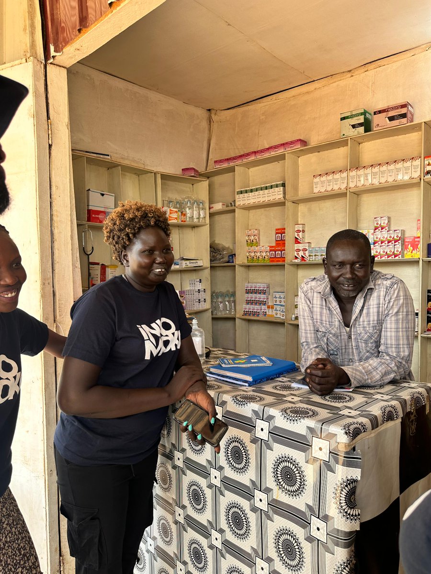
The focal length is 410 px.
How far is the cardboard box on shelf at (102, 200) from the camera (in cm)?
389.3
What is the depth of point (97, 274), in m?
3.85
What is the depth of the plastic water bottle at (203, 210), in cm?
496.9
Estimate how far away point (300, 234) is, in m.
4.40
